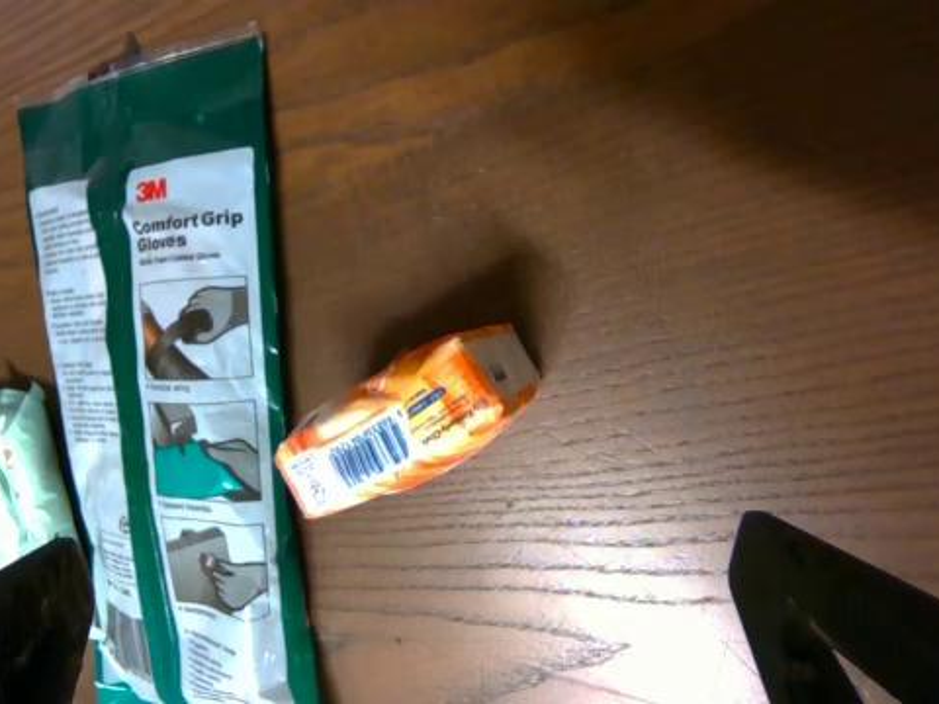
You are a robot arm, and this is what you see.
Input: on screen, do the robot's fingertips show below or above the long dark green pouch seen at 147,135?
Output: below
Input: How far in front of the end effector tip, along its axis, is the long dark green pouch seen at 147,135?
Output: 7.6 inches
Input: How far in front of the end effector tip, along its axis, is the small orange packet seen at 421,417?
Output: 3.0 inches
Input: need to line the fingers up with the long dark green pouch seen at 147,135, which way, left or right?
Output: left
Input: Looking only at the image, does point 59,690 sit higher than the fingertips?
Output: no
